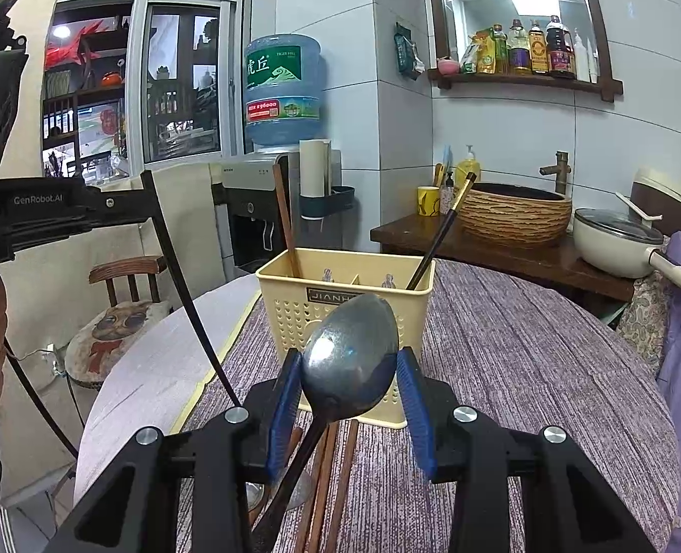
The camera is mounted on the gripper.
When the point at <440, 295> and the point at <578, 382> are compared by distance to the camera, the closer is the point at <578, 382>.
The distance of the point at <217, 281> from the point at <388, 330> is about 1104 mm.
The point at <609, 289> is at a depth of 530 mm.
Of the point at <334, 225> and the point at <388, 330>, nearest the camera position is the point at <388, 330>.
The camera is separated from the point at <538, 267> by 643 mm.
The distance from the camera to the point at <217, 281> is 1118 mm.
